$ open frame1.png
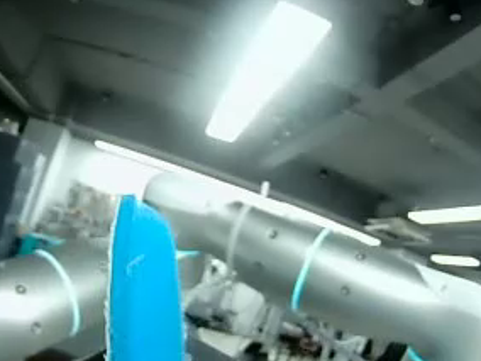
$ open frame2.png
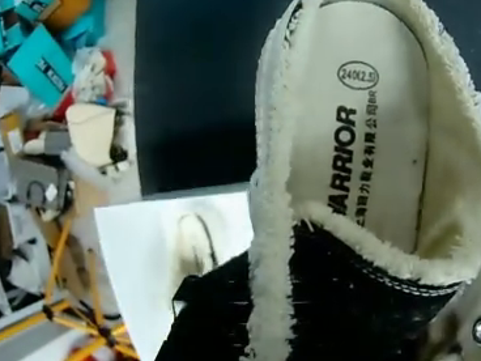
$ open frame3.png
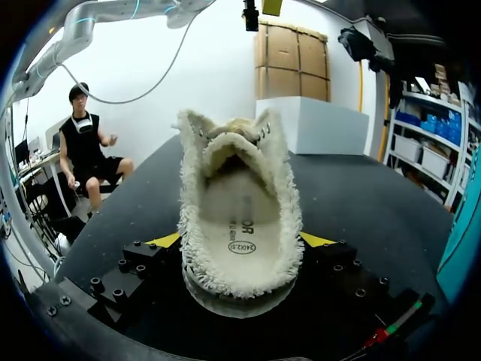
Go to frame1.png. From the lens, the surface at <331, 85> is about 12 ft away.
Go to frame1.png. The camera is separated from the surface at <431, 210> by 13 ft.
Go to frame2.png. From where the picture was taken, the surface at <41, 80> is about 4 ft away.
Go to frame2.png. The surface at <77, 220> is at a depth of 5 ft.
